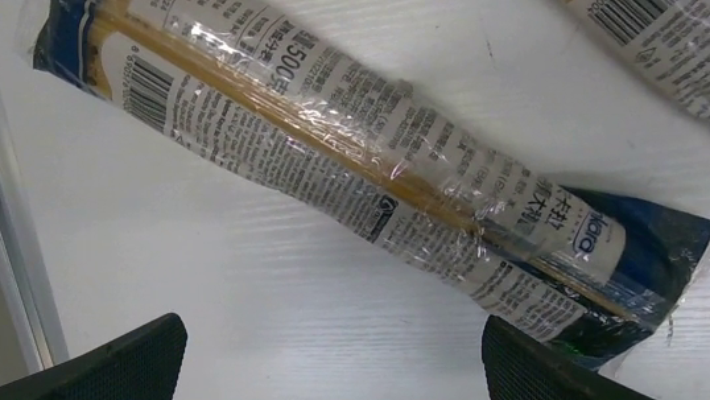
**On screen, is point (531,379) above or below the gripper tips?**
below

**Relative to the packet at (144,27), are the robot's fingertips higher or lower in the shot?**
lower

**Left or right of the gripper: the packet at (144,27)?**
left

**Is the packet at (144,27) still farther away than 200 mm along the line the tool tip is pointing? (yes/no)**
no

